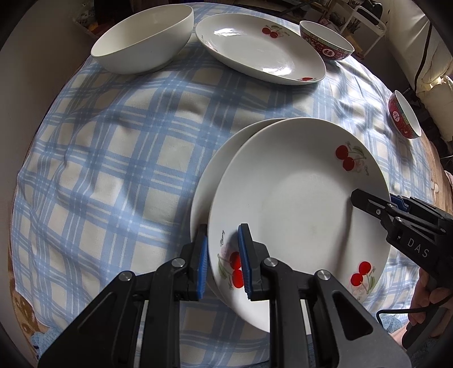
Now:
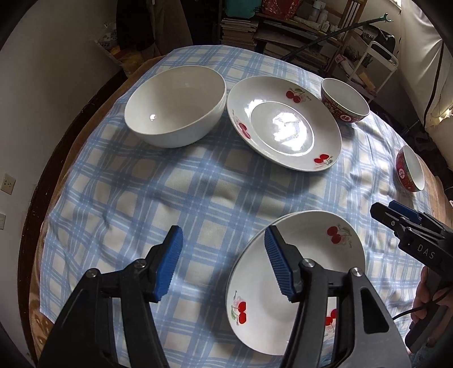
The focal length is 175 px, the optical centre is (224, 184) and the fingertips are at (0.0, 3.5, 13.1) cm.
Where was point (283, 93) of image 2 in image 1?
[258, 29]
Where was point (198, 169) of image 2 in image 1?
[161, 85]
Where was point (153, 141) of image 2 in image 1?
[113, 66]
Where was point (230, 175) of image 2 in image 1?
[197, 87]
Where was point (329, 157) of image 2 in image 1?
[313, 78]
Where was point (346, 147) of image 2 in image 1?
[331, 76]
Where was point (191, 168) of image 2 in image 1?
[155, 86]
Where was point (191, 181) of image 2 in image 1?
[153, 96]
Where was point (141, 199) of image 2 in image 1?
[99, 125]
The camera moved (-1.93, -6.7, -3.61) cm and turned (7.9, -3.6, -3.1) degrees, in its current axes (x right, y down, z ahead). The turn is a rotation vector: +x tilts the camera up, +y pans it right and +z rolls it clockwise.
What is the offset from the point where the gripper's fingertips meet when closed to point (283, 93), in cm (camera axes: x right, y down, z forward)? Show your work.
In image 1: (258, 29)
Lens distortion: too large to triangulate
Depth by eye ≈ 27.3 cm
Right of the camera ≈ 10.7 cm
Down from the camera ≈ -16.5 cm
Offset = (right, down, depth) - fingertips = (10.7, -16.5, 27.3) - (0.0, 3.5, 13.1) = (10.7, -20.0, 14.2) cm
Between the fingers? no
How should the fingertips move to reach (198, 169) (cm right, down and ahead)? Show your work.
In image 1: (161, 85)
Lens distortion: too large to triangulate
Depth by eye ≈ 20.9 cm
Right of the camera = (x - centre x) · depth / focal length = (198 - 224) · 20.9 / 175 = -3.1 cm
Down from the camera = (y - centre y) · depth / focal length = (169 - 184) · 20.9 / 175 = -1.8 cm
Offset = (right, down, depth) - fingertips = (-3.1, -1.8, 20.9) - (0.0, 3.5, 13.1) = (-3.1, -5.3, 7.8) cm
Between the fingers? no
